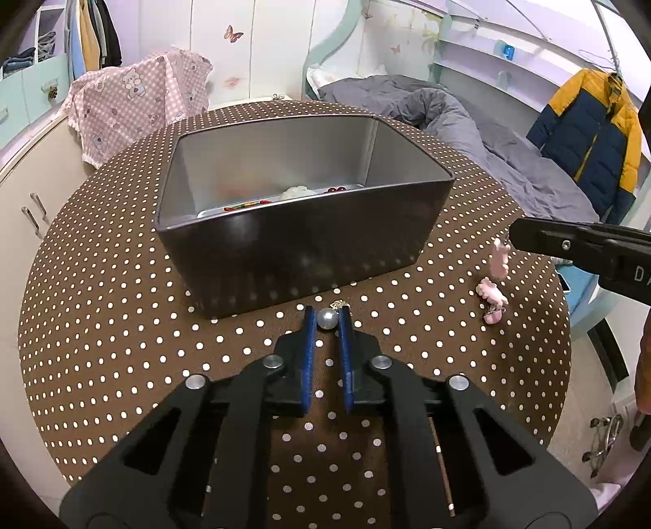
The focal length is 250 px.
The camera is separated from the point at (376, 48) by 1.38m.
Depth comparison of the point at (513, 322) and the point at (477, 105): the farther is the point at (477, 105).
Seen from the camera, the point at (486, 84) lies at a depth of 1.22m.
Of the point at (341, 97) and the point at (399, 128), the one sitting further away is the point at (341, 97).
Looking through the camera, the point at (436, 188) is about 0.11m away.
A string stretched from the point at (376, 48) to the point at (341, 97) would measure 0.72m.
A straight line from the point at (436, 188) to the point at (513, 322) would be 0.11m long.
